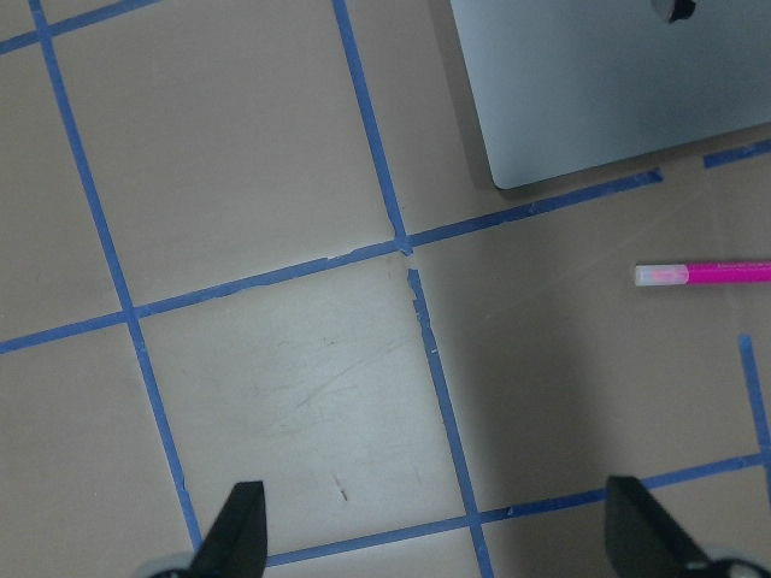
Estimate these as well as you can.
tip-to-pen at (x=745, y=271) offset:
right: 0.258m; up: 0.044m; forward: 0.267m
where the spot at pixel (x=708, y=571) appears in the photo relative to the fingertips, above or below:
below
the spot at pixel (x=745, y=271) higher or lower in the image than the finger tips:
higher
